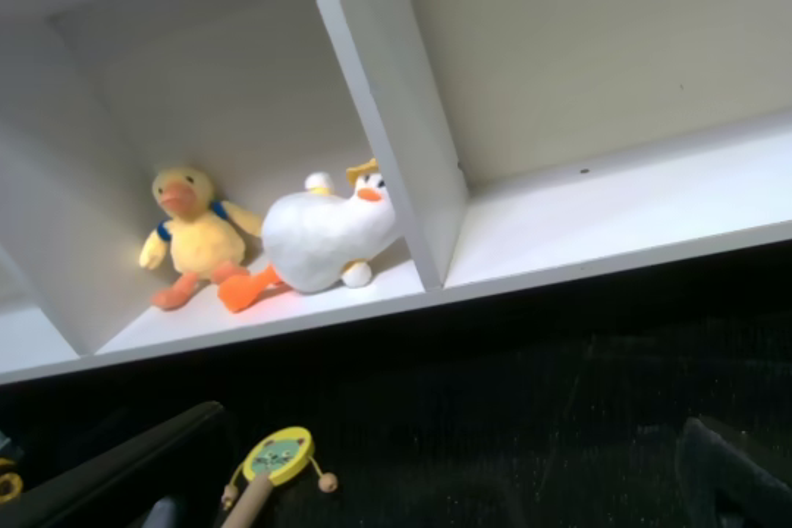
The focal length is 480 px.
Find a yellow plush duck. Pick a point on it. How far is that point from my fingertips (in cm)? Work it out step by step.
Where the fingertips would meet: pixel (462, 416), depth ~ 9.9 cm
Yellow plush duck: pixel (197, 232), depth ~ 44.5 cm
Forward = object depth - fingertip depth = 44.5 - 9.9 = 34.6 cm
Right of the fingertips ~ -24.6 cm
Down from the fingertips ~ -6.4 cm
Total distance = sqrt(forward**2 + right**2 + down**2) = sqrt(34.6**2 + (-24.6)**2 + (-6.4)**2) = 42.9 cm
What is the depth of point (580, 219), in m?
0.355
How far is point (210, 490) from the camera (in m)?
0.088
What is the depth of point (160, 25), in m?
0.416
